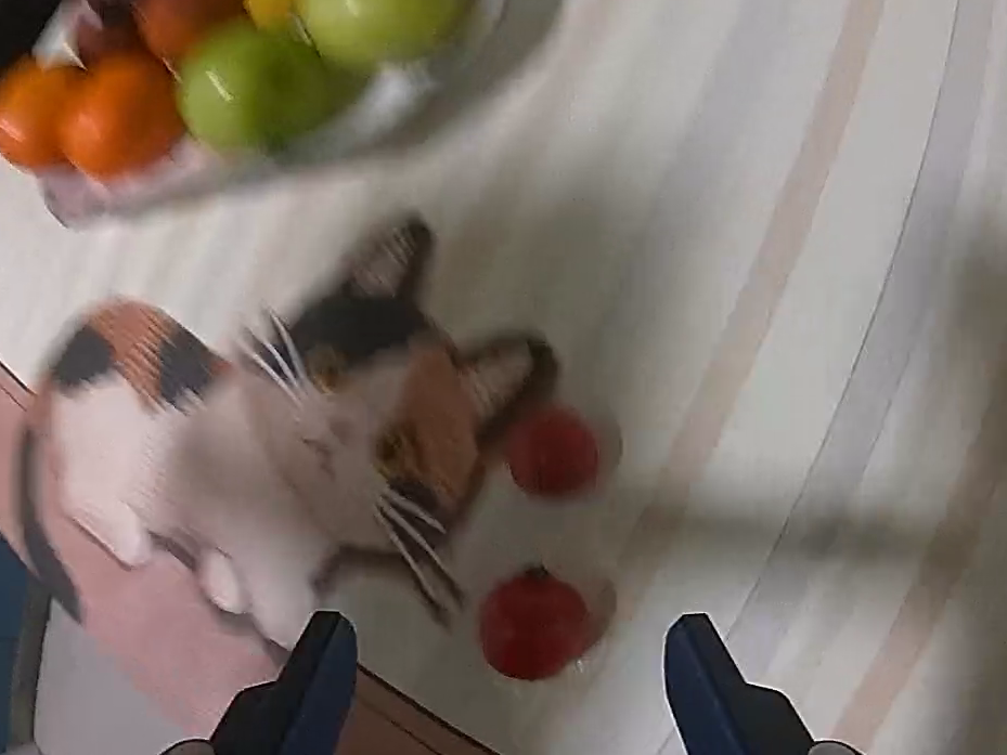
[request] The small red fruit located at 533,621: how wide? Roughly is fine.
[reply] About 3 cm across.
